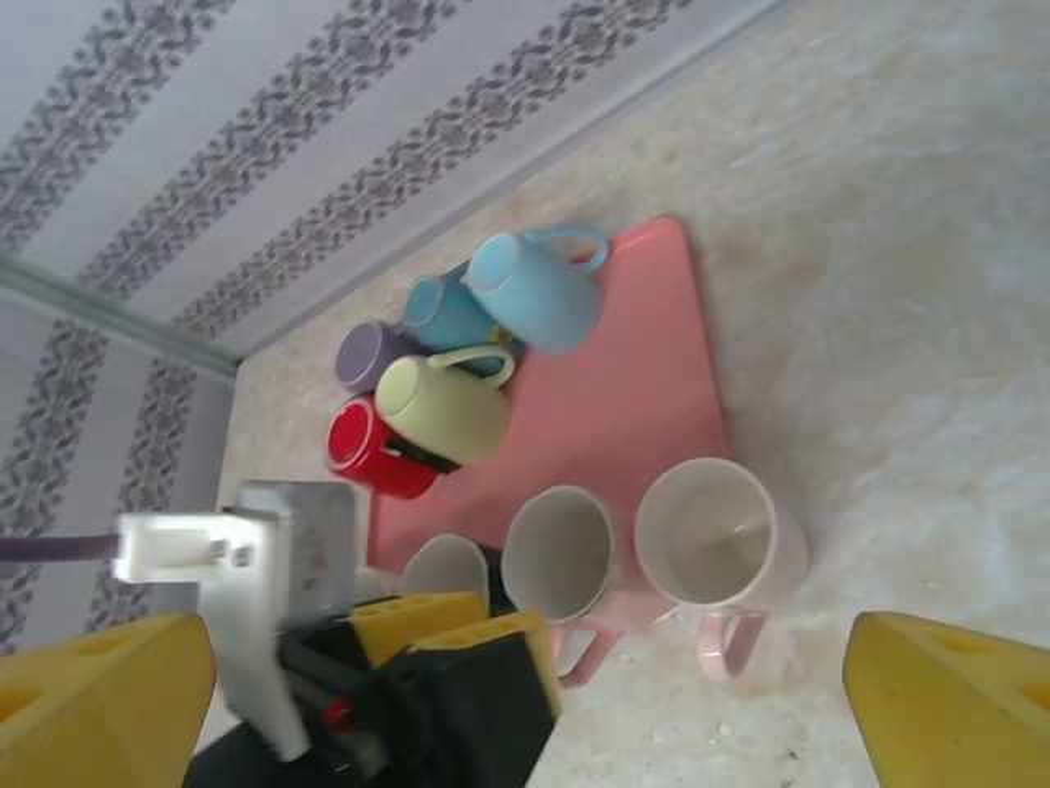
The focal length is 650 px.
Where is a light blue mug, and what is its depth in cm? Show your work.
Position in the image: (542, 294)
Endpoints: (537, 232), (537, 347)
Apparent span = 347 − 232 = 115 px
True span ≈ 9.9 cm
Distance = focal length × true span / apparent span = 650 × 9.9 / 115 = 56.0 cm
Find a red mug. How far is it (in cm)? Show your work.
Position in the image: (366, 452)
Endpoints: (334, 419), (422, 492)
Apparent span = √((422 − 334)² + (492 − 419)²) = 114 px
True span ≈ 11.1 cm
Distance = focal length × true span / apparent span = 650 × 11.1 / 114 = 63.3 cm
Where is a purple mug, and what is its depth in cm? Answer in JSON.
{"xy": [373, 345], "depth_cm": 63.1}
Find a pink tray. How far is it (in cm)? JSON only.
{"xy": [620, 409], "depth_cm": 53.1}
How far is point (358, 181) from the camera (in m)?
0.764
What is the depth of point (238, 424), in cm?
94.4
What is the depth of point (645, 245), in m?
0.576
